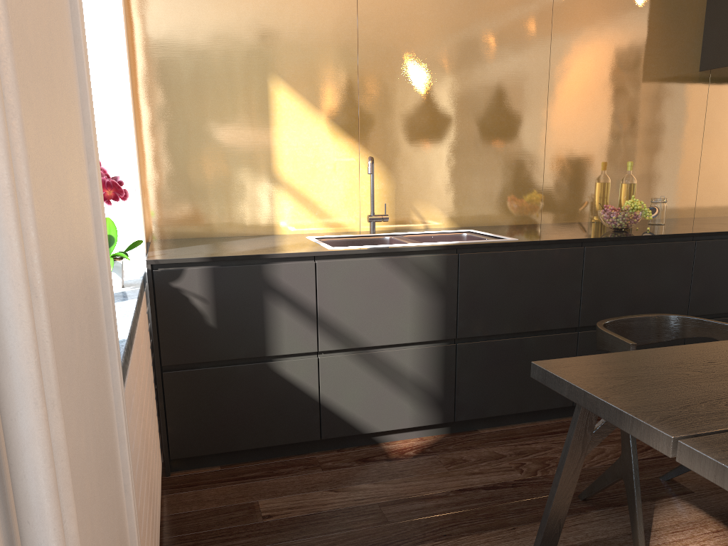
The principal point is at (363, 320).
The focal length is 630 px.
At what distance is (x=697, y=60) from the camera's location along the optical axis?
363 centimetres

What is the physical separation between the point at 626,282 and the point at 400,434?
1.29m

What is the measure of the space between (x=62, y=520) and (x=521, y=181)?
130 inches

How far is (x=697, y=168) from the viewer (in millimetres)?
3800

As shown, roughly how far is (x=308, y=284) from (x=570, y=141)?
1895mm

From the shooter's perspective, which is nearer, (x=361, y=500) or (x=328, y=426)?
(x=361, y=500)

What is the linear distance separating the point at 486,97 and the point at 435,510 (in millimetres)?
2169

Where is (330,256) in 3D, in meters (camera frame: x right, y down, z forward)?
(-0.14, -0.26, 2.57)

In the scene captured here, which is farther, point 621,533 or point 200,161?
point 200,161

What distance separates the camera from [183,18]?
282cm

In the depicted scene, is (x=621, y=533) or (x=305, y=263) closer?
(x=621, y=533)

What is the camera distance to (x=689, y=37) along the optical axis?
358cm

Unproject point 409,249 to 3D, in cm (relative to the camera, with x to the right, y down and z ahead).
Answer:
(19, -30, 263)

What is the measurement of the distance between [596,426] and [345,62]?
215cm

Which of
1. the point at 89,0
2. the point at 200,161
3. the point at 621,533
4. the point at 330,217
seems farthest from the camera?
the point at 330,217

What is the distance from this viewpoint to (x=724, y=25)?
346 cm

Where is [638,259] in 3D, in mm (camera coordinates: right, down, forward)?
(1302, -290, 2979)

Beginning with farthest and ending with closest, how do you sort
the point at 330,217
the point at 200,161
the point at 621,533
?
the point at 330,217 → the point at 200,161 → the point at 621,533

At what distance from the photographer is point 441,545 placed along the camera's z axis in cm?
207

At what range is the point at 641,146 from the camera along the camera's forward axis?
3.65 m

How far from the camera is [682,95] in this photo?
3658 millimetres

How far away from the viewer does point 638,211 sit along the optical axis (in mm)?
3110

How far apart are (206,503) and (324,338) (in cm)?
79
